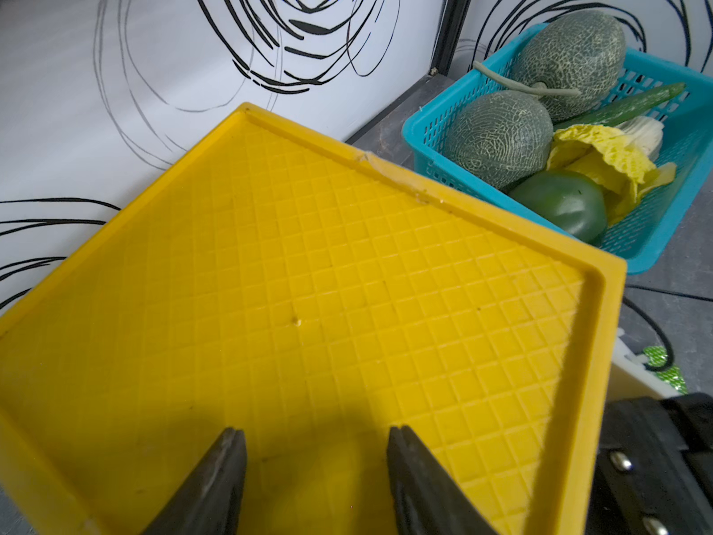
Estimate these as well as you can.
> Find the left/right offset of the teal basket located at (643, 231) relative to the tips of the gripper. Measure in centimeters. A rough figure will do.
31 centimeters to the right
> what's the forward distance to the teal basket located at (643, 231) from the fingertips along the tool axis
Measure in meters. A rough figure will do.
0.20 meters
